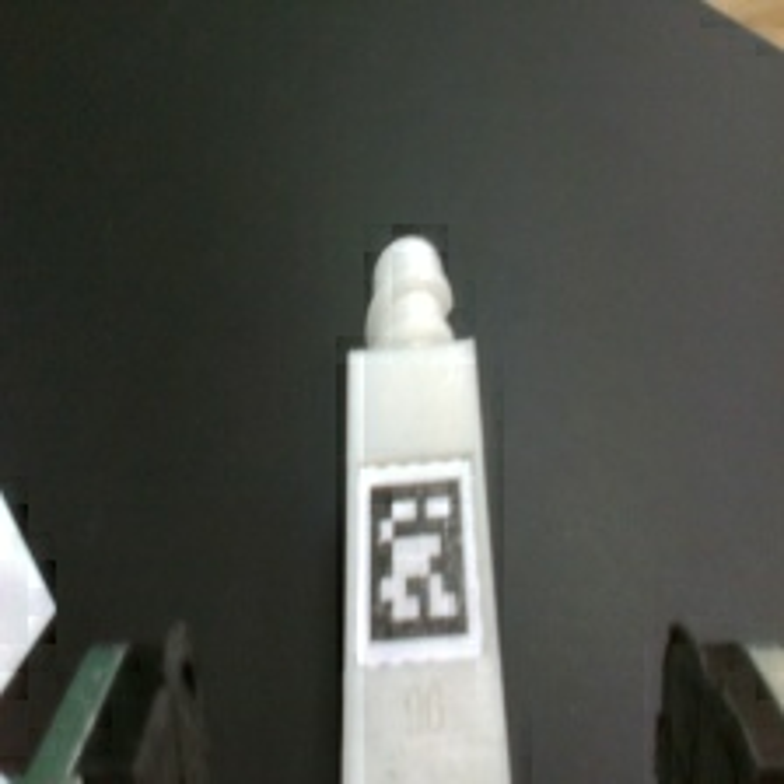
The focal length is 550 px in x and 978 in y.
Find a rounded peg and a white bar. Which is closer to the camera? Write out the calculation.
Rounded peg: pixel (418, 281), depth ~ 14.7 cm
White bar: pixel (421, 526), depth ~ 11.7 cm
Depths: 11.7 < 14.7
Closer: white bar
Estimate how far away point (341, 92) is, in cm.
21.3
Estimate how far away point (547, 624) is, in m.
0.140
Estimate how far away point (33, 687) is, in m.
0.141
